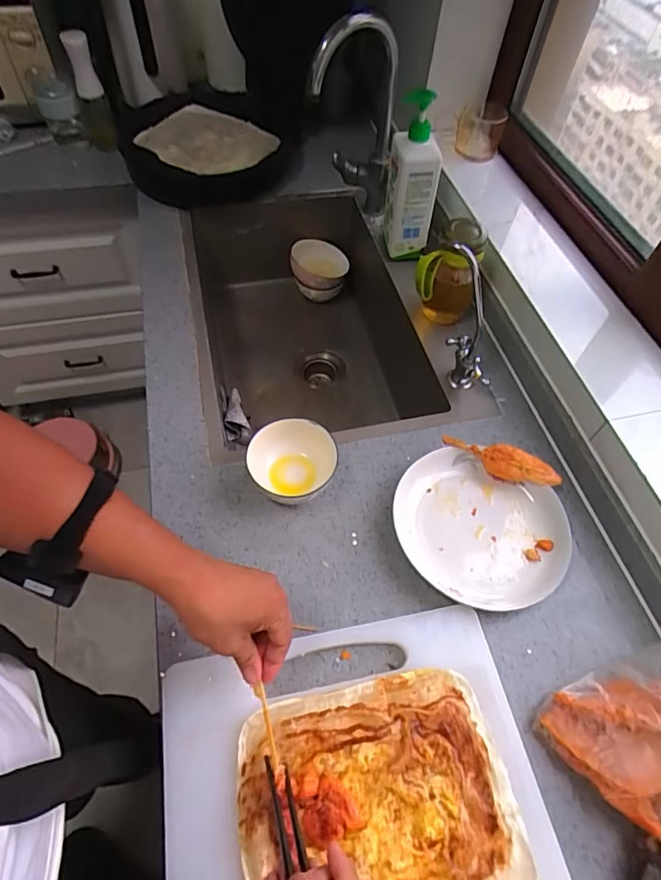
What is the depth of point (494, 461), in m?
0.65
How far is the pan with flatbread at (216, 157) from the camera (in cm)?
105.6
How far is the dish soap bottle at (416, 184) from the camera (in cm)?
83.3
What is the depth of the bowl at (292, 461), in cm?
65.4
